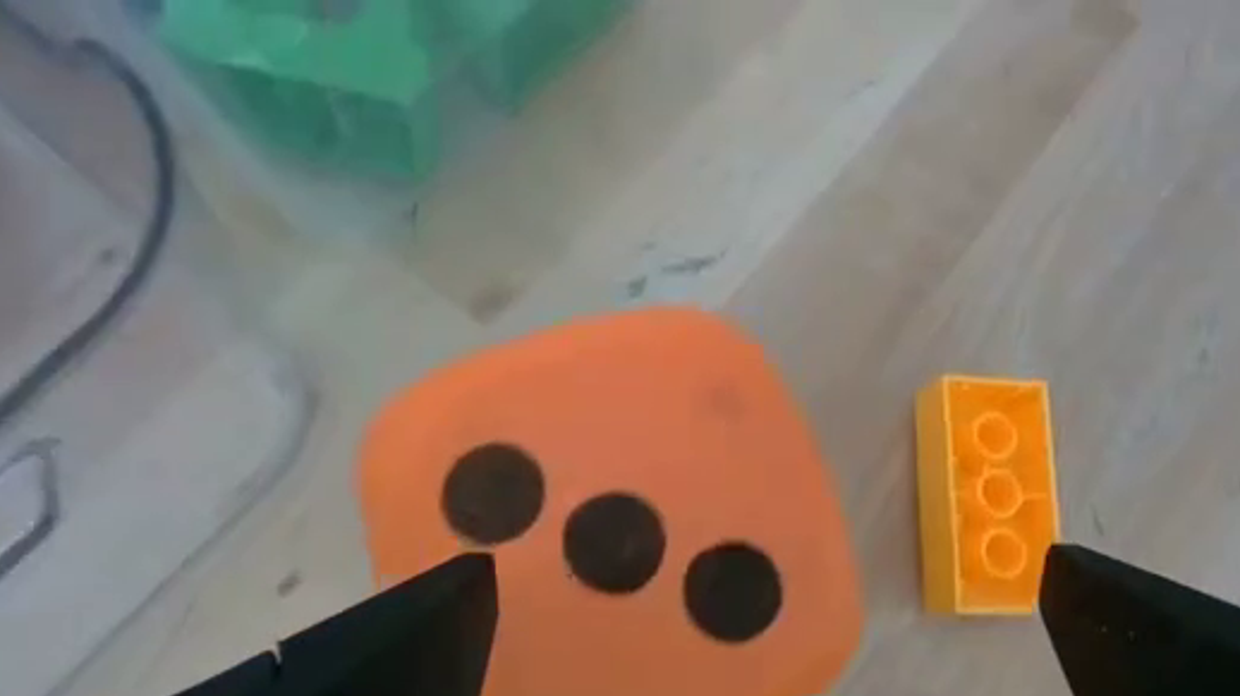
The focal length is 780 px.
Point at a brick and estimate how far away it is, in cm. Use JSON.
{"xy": [987, 491], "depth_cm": 21.1}
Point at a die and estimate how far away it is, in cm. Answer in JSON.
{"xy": [616, 551], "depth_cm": 12.8}
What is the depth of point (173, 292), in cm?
20.4
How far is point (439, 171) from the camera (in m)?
0.224
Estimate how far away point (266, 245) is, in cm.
21.1
